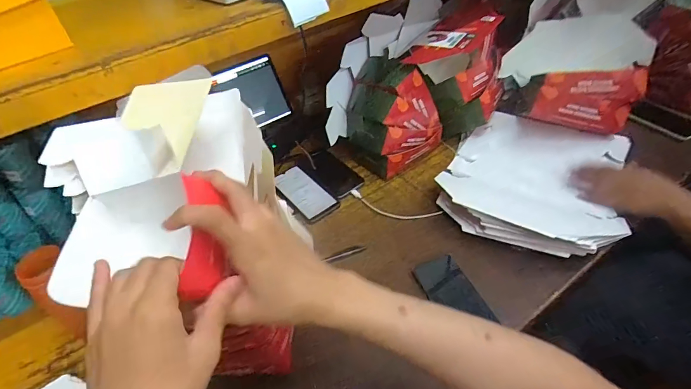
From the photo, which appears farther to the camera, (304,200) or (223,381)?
(304,200)

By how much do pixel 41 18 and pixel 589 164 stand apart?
0.892 meters

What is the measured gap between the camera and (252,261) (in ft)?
1.031

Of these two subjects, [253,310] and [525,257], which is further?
[525,257]

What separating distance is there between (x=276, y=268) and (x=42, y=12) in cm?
40.3

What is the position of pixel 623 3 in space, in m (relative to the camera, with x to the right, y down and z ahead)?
(0.587, -0.404, 0.789)

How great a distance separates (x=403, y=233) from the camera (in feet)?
2.322

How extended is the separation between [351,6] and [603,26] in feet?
2.159

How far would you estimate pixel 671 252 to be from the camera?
65.0 centimetres

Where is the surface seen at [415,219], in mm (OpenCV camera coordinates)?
(135, 49, 720)

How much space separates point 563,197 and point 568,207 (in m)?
0.022

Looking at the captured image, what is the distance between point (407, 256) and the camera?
681 mm

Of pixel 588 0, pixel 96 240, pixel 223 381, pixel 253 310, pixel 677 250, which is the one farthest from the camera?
pixel 588 0

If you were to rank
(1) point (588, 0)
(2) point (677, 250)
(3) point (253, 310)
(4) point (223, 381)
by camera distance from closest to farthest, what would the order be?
(3) point (253, 310)
(4) point (223, 381)
(2) point (677, 250)
(1) point (588, 0)

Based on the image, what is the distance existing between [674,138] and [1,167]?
133.9 centimetres

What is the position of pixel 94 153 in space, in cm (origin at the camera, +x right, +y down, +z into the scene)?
(-28.6, -4.7, 41.8)

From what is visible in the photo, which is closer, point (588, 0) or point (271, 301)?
point (271, 301)

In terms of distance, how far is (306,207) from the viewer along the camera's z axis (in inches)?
29.98

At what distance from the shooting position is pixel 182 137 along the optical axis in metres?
0.338

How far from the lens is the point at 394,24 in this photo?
822 millimetres

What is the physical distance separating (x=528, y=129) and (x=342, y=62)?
0.416 meters

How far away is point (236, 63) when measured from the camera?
891 millimetres

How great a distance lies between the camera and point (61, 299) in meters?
0.346
